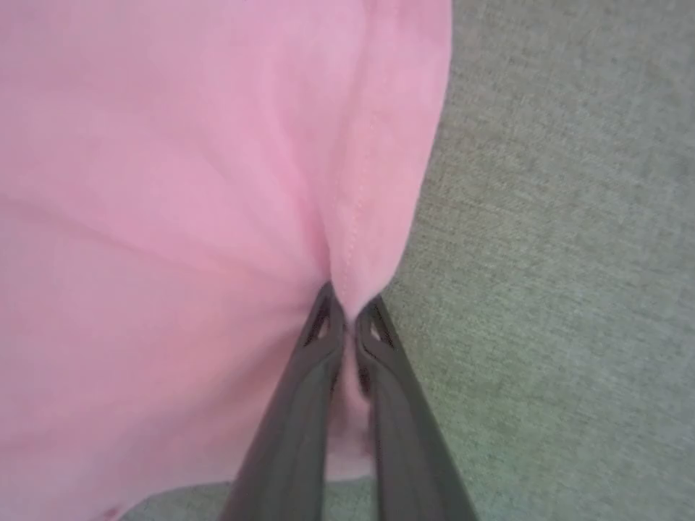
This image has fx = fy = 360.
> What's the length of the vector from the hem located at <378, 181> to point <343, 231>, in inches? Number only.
0.6
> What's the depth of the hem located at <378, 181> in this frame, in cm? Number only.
9.4
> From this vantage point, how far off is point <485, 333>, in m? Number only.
0.095
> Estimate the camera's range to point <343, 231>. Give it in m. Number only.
0.094
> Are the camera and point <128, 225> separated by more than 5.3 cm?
yep
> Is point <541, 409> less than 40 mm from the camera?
nope
